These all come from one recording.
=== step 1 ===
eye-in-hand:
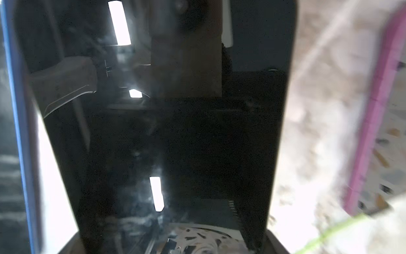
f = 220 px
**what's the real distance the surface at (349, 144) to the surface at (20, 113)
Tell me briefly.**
Best guess: 18.1 centimeters.

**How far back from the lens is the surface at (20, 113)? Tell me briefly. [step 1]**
Looks like 7.2 centimeters.

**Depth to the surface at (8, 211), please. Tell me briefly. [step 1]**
Depth: 8.6 centimeters.

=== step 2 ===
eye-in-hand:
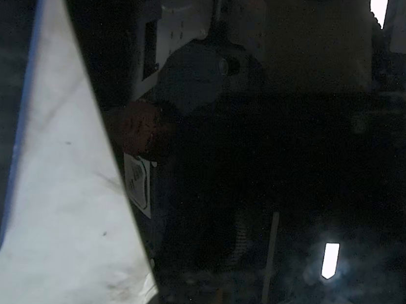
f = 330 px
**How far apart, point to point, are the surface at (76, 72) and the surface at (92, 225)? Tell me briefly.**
Approximately 6.7 centimeters.

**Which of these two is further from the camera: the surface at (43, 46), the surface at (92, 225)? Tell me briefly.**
Looks like the surface at (92, 225).

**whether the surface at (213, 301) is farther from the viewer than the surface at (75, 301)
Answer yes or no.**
no

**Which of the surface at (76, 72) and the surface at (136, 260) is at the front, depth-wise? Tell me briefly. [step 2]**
The closer one is the surface at (76, 72).

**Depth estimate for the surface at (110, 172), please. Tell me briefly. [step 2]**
About 15.6 centimeters from the camera.

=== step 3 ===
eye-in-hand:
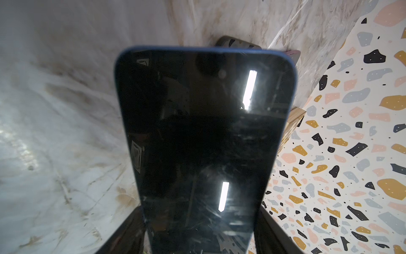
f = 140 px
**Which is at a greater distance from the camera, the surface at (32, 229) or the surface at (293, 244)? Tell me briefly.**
The surface at (32, 229) is the more distant one.

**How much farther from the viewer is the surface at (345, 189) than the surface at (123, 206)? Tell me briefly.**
35.3 centimeters farther.

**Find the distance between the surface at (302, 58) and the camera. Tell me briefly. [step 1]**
11.0 centimeters, roughly.

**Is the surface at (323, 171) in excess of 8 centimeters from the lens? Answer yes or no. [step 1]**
yes

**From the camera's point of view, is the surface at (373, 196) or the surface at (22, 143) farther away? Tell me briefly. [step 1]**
The farther one is the surface at (373, 196).

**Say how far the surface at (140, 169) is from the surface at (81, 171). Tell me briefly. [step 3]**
roughly 7.7 centimeters

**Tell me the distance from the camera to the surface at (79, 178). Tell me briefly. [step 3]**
About 11.7 centimeters.

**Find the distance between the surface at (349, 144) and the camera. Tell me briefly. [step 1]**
Roughly 15.6 centimeters from the viewpoint.

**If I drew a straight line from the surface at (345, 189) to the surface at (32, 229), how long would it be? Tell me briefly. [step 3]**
roughly 80.2 centimeters

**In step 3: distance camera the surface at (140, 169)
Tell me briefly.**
Approximately 7.4 centimeters.

